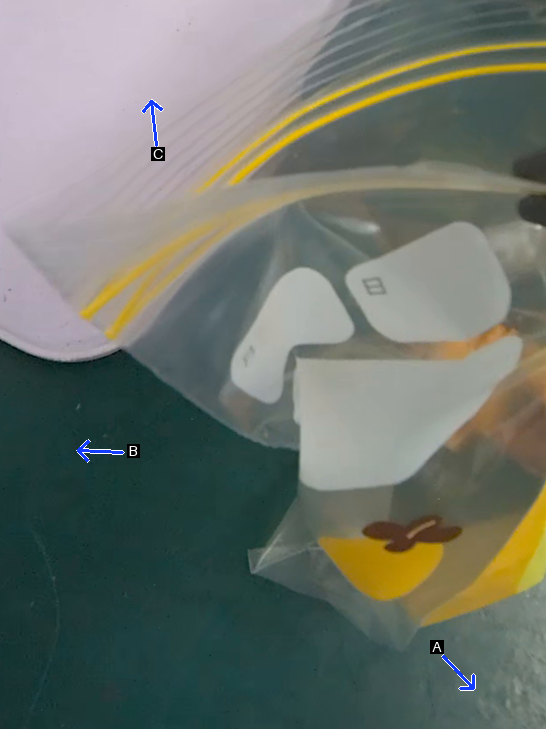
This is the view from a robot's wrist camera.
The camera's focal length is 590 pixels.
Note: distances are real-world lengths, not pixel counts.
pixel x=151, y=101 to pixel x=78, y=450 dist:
16.2 cm.
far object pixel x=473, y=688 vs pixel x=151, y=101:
Pixel x=151, y=101.
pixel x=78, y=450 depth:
22.9 cm.
